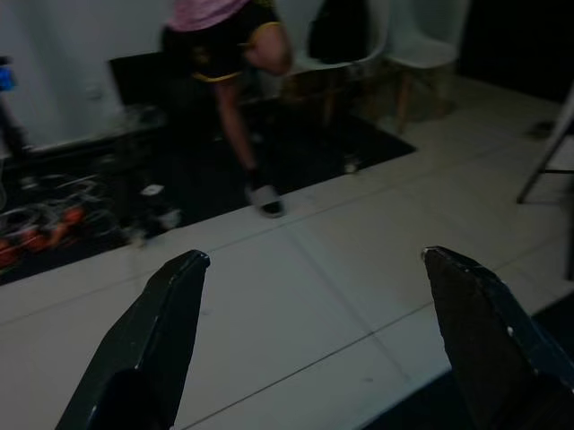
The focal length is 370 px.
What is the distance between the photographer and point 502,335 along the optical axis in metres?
0.073

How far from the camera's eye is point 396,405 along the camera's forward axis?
84.7 centimetres

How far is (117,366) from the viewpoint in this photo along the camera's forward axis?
66 millimetres

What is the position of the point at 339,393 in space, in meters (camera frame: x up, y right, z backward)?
(-0.429, 0.115, -0.883)

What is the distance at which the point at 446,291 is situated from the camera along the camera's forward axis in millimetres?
98

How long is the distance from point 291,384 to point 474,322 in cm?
91.0

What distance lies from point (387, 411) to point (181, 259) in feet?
2.939

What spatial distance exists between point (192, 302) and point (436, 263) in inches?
2.68

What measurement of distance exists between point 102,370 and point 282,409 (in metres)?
0.904

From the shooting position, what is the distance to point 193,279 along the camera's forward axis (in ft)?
0.315

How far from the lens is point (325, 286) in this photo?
44.31 inches

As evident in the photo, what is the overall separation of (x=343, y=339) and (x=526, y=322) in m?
0.968

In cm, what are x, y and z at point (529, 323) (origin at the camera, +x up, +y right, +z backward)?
(-2.1, 4.7, -7.3)

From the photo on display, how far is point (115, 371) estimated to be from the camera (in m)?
0.065

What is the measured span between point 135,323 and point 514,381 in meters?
0.074

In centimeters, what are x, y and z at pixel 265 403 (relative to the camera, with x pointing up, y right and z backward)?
(-45.0, -6.0, -87.8)

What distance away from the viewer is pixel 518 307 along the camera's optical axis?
0.077 metres

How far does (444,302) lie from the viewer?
3.94 inches
